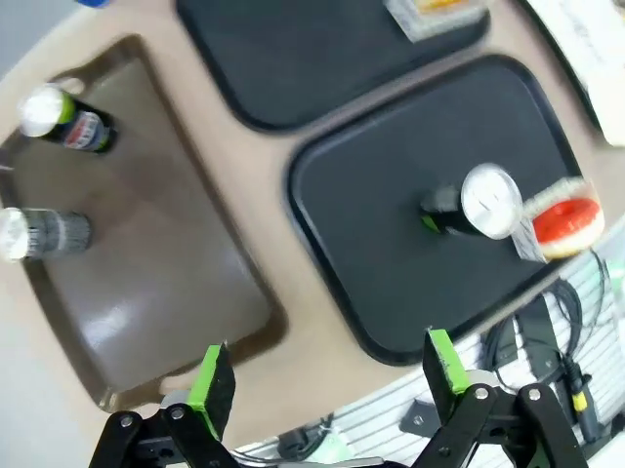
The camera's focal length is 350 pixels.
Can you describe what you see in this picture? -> Looking down at a light tabletop, I see a brown tray with two cans, a black tray with a dark can and a small box holding something red, another black tray with a box at its edge, and my open gripper with bright green fingertips.
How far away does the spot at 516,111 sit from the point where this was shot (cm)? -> about 35.0 cm
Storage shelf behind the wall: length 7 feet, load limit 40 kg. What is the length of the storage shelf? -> 7 feet
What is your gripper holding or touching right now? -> My gripper doesn't appear to be holding anything; its fingers are open.
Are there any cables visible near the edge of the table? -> Yes, there are dark cables near the table's edge at the lower right.
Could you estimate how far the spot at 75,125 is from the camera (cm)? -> about 26.7 cm
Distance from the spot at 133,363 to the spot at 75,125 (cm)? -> about 27.8 cm
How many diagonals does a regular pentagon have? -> Five diagonals
